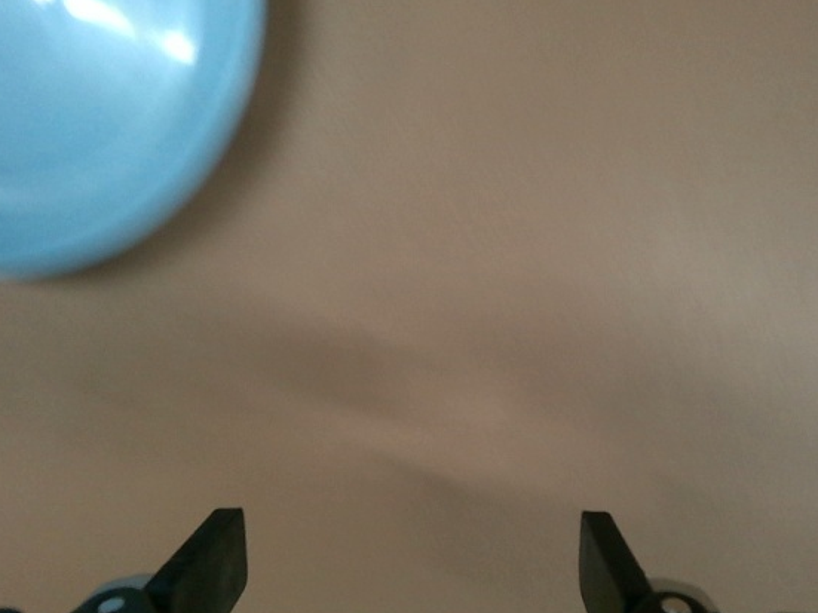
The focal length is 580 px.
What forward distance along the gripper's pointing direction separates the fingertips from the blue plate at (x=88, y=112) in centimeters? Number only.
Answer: 5.1
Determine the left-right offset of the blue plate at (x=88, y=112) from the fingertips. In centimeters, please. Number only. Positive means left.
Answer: 11.8
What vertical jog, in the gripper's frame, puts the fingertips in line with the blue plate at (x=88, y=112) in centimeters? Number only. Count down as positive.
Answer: -13.5
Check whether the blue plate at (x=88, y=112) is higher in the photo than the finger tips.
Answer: yes
